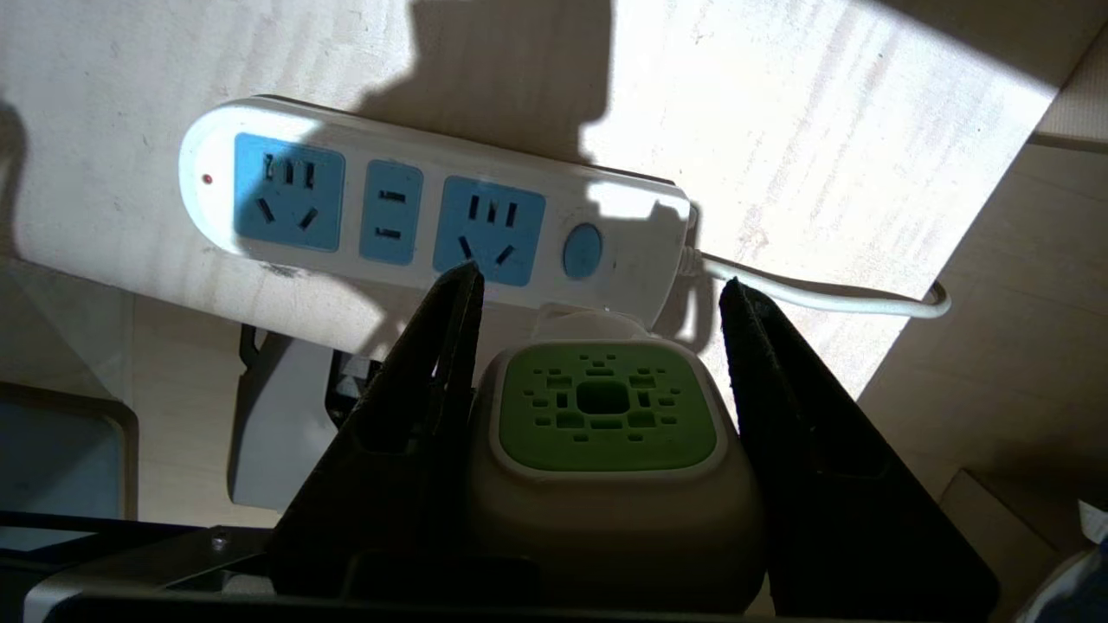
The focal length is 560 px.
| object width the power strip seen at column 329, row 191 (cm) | 5.2 |
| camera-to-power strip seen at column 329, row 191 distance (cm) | 18.0 |
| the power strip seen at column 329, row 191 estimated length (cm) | 16.7 |
